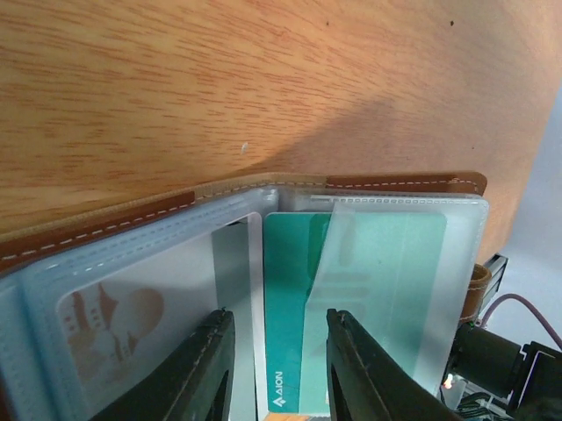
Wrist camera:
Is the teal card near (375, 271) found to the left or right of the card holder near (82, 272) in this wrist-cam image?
Right
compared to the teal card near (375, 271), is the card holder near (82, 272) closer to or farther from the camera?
Closer
